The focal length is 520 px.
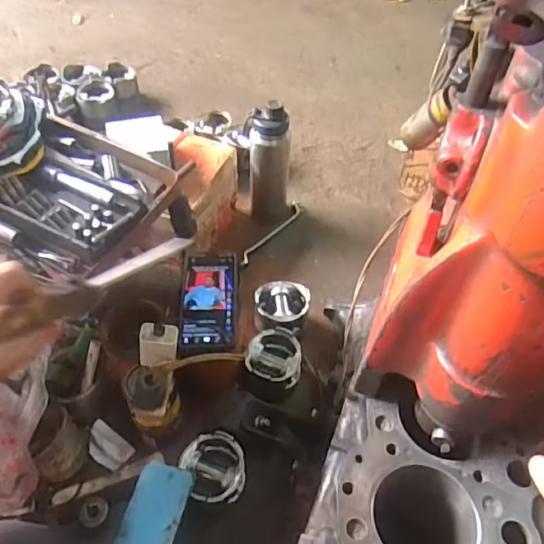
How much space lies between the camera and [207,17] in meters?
1.693

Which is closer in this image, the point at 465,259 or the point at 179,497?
the point at 465,259

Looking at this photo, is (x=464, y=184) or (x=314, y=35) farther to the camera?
(x=314, y=35)

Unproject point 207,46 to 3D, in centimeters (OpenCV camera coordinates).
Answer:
(-19.6, -68.2, 156.5)

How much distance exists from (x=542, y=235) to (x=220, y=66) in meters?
1.377

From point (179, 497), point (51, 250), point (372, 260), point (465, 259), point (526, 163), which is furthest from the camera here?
point (372, 260)

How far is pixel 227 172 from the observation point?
3.269 feet

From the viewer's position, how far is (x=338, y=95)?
1.435 m

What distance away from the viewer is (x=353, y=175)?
1.223 metres

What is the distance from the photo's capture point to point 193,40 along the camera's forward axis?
158.9 cm

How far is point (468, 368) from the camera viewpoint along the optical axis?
39.9 centimetres

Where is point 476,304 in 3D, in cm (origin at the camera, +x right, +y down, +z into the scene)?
(14.5, 2.3, 36.6)

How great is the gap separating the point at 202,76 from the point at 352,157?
0.520 meters

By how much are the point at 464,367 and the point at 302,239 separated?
0.709 meters

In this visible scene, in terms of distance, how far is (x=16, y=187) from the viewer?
1.977 feet

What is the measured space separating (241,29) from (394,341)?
1.465m

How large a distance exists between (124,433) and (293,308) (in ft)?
1.136

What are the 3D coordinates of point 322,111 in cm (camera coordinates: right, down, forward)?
(13.6, -42.9, 138.4)

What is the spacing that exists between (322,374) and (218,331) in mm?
297

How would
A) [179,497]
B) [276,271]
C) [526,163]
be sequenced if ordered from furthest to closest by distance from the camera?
[276,271] → [179,497] → [526,163]

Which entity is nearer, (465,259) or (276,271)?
(465,259)

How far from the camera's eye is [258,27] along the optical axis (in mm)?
1646

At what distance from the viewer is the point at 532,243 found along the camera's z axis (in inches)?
11.67
